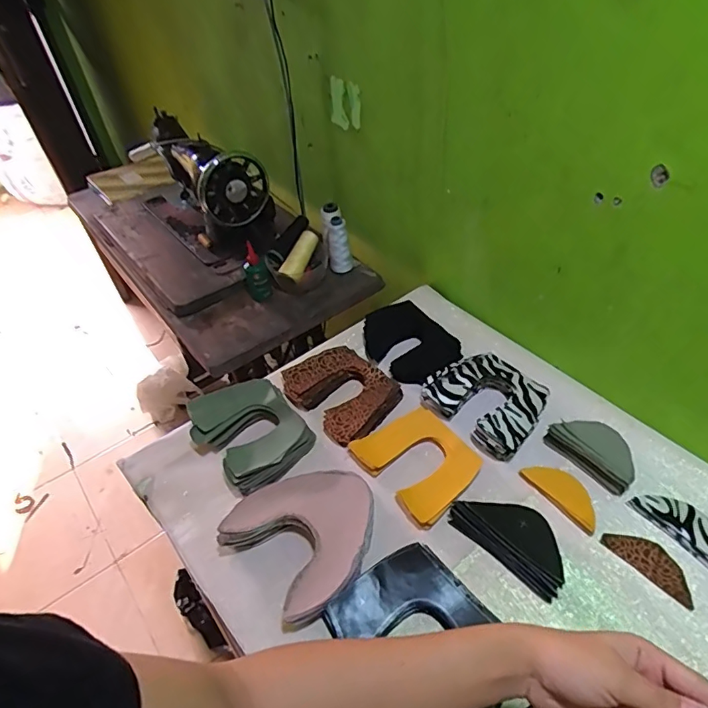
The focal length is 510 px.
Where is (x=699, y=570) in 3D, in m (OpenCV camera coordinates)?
(0.399, 0.250, 0.564)

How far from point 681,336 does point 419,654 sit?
52.2cm

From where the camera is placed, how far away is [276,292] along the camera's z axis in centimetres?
103.4

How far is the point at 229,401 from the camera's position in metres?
0.769

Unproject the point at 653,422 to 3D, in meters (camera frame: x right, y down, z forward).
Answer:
(0.442, 0.101, 0.730)

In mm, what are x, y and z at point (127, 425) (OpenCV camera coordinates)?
(-821, 263, 1874)

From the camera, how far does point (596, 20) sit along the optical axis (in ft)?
1.783

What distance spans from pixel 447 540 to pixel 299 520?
0.611ft

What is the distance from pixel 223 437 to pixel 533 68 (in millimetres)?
644

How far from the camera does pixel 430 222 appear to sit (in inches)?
36.87

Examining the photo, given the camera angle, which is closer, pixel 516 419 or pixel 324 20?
pixel 516 419

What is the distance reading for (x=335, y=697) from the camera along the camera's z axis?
0.330 metres

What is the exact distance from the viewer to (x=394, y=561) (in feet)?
1.874

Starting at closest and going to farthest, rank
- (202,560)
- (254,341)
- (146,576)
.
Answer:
(202,560) → (254,341) → (146,576)

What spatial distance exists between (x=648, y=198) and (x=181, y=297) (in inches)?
33.05

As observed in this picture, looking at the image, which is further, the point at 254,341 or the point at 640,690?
the point at 254,341

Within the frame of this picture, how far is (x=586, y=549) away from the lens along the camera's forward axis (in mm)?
594

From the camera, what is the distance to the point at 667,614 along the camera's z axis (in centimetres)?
53.8

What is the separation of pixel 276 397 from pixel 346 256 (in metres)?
0.398

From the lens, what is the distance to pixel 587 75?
58.4cm

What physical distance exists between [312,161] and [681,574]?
1.011 m

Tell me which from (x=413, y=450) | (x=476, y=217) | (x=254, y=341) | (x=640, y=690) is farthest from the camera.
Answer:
(x=254, y=341)

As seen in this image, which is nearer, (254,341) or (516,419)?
(516,419)
